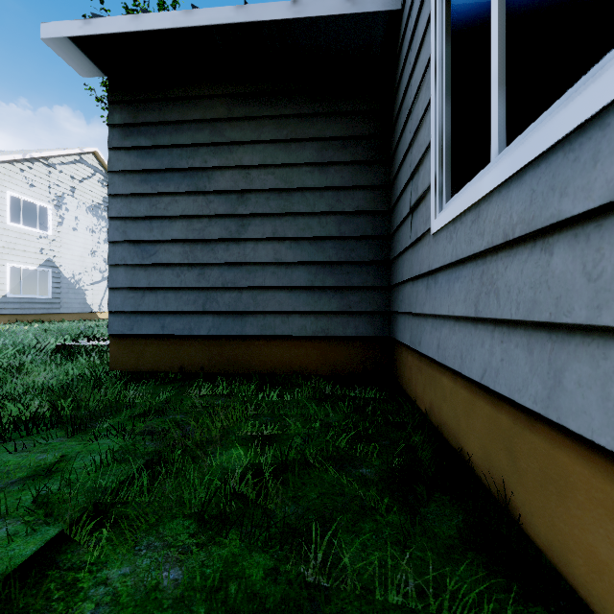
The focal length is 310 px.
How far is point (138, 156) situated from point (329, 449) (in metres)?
3.46

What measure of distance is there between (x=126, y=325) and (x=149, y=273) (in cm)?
61

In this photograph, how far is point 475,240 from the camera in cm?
121

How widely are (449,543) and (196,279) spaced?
9.70 feet

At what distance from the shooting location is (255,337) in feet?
10.4

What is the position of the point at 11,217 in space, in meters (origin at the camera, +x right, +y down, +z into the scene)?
(-12.45, -3.77, 12.91)

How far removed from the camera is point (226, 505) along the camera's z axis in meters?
1.17

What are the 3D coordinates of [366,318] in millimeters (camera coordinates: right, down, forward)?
(589, 120, 3066)

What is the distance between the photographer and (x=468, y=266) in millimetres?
1302

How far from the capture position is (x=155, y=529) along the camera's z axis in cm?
104

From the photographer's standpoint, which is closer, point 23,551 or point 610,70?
point 610,70

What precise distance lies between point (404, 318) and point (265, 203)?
180cm

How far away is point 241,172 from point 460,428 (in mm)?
2979

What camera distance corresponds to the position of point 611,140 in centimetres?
62

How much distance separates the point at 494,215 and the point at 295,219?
7.45ft

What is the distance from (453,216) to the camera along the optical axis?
4.70 feet

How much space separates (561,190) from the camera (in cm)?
76

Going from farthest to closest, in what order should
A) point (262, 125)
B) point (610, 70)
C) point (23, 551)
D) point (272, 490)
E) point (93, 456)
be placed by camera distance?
point (262, 125) → point (93, 456) → point (272, 490) → point (23, 551) → point (610, 70)

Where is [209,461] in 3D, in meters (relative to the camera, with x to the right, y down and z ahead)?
(-0.47, 0.74, 1.47)

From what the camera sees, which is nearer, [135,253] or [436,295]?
[436,295]

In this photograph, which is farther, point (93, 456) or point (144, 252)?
point (144, 252)

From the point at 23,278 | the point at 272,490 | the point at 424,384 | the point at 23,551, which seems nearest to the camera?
the point at 23,551

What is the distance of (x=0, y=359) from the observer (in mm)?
3883
